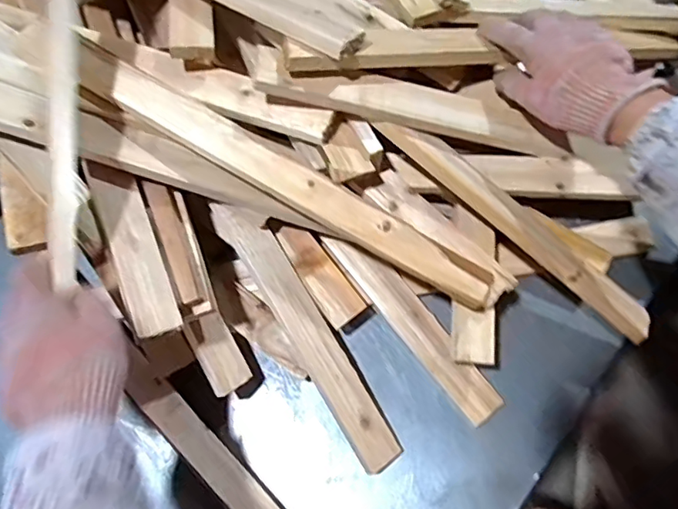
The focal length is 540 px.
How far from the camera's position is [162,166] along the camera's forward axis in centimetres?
50.2

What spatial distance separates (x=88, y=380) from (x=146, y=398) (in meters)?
0.194

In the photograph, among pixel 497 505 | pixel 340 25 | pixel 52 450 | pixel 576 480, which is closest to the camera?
pixel 52 450

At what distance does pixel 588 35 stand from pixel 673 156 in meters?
0.149

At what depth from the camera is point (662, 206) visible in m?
0.434

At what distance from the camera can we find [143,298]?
0.462 metres

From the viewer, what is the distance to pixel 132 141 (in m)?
0.497

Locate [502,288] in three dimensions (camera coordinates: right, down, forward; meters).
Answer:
(0.160, 0.033, 0.527)

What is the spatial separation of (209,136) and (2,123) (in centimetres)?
16.9

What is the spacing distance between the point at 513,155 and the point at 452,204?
8.2cm

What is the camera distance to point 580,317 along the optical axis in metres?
0.595

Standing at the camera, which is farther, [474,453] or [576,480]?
[576,480]

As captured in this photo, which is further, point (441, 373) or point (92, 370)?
point (441, 373)

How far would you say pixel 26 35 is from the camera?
0.470 meters

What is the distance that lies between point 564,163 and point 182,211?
389mm

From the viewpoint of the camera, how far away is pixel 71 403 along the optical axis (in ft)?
1.169

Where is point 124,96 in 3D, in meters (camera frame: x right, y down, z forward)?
(-0.192, -0.142, 0.482)

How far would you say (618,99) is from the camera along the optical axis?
0.446 m

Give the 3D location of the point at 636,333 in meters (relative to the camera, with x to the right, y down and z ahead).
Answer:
(0.293, 0.078, 0.532)

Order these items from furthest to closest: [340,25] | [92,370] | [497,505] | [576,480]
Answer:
[576,480] → [497,505] → [340,25] → [92,370]

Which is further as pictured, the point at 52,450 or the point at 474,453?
the point at 474,453

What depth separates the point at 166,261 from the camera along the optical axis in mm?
499

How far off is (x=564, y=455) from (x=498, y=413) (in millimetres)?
758
